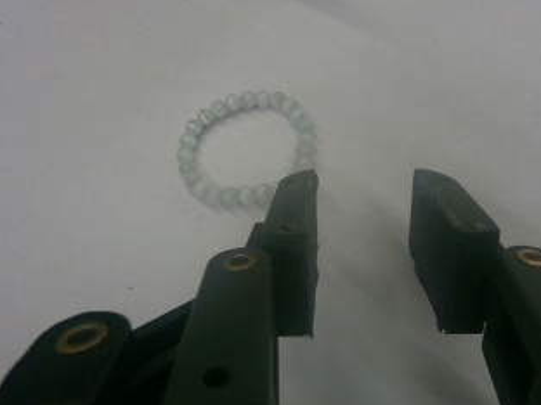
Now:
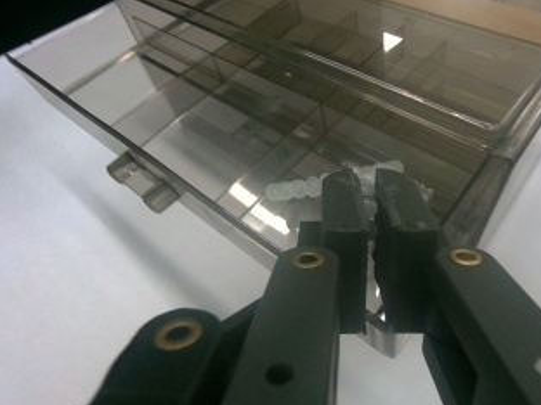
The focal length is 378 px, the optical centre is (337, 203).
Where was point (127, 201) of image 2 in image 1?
out of view
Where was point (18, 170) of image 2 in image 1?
out of view
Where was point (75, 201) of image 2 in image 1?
out of view
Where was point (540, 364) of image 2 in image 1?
on the gripper
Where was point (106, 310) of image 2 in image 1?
out of view
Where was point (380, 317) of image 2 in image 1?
on the gripper
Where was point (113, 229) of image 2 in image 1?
out of view
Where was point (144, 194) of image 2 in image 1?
out of view
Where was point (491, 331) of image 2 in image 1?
on the gripper
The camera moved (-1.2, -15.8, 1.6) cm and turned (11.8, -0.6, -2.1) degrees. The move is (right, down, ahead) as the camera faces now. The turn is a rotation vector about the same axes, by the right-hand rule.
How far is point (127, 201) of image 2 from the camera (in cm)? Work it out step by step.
Match in image 1: out of view, so can't triangulate
Estimated depth ≈ 25.2 cm
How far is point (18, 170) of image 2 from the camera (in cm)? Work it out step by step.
Match in image 1: out of view, so can't triangulate
Estimated depth ≈ 27.6 cm
